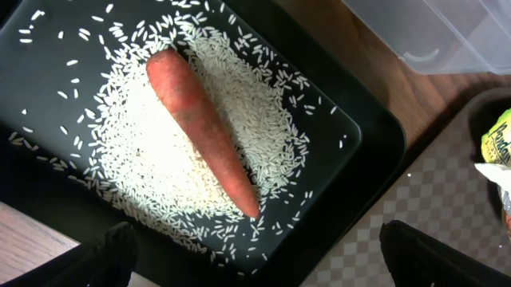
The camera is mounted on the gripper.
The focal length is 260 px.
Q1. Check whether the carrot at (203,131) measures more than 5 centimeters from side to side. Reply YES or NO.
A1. NO

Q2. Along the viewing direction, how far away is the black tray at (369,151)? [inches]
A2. Approx. 8 inches

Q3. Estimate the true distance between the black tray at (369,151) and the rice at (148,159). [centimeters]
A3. Approx. 17 centimeters

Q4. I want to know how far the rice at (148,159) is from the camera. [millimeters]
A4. Approx. 190 millimeters

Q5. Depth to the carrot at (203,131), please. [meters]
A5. Approx. 0.17 meters

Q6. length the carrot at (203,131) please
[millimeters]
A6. Approx. 129 millimeters

